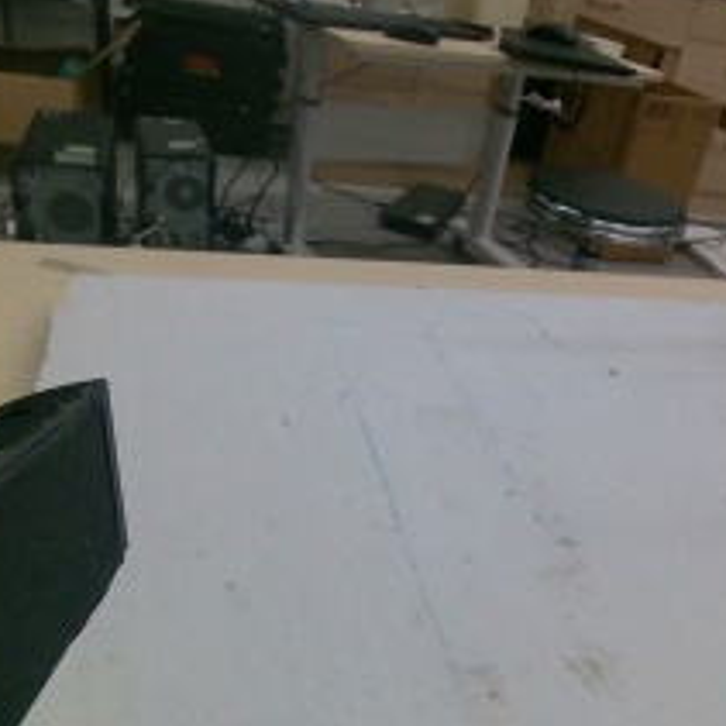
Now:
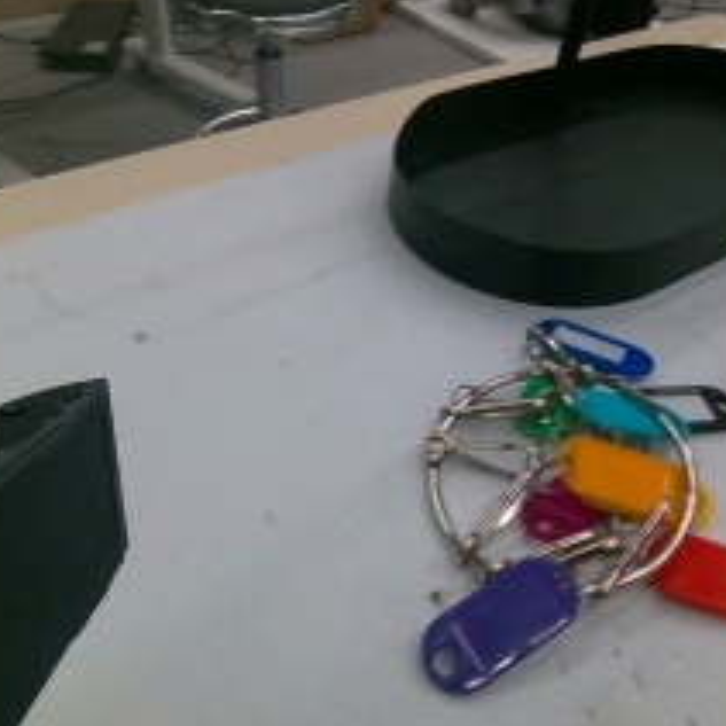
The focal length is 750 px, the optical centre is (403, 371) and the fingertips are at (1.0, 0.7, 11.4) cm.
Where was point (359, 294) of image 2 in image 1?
out of view
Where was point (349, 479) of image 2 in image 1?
out of view
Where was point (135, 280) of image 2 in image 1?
[603, 341]
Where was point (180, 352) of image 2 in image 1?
[643, 391]
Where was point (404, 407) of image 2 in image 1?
out of view
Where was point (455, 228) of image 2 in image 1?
out of view
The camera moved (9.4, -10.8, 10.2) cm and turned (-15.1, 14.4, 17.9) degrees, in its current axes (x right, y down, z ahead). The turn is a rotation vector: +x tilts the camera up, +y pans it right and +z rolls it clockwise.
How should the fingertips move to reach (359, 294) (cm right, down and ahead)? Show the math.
Same point in image 1: out of view, so can't triangulate
Estimated depth ≈ 31.9 cm
Right of the camera = (x − centre x) × depth ÷ focal length = (359 − 403) × 31.9 ÷ 750 = -1.9 cm
Down from the camera = (y − centre y) × depth ÷ focal length = (294 − 371) × 31.9 ÷ 750 = -3.3 cm
Offset = (right, down, depth) − fingertips = (-1.9, -3.3, 31.9) − (1.0, 0.7, 11.4) = (-2.9, -4.0, 20.5) cm
If I closed now, would that point be between the fingertips? no
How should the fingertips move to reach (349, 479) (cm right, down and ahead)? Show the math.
Same point in image 1: out of view, so can't triangulate
Estimated depth ≈ 24.7 cm
Right of the camera = (x − centre x) × depth ÷ focal length = (349 − 403) × 24.7 ÷ 750 = -1.8 cm
Down from the camera = (y − centre y) × depth ÷ focal length = (479 − 371) × 24.7 ÷ 750 = 3.6 cm
Offset = (right, down, depth) − fingertips = (-1.8, 3.6, 24.7) − (1.0, 0.7, 11.4) = (-2.8, 2.9, 13.3) cm
If I closed now, would that point be between the fingertips? no
